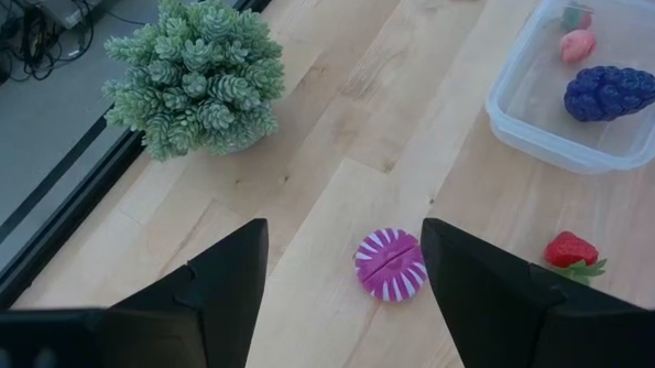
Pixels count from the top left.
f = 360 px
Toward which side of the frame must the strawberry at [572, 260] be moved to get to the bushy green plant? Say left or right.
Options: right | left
left
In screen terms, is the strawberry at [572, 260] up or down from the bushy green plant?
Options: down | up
down
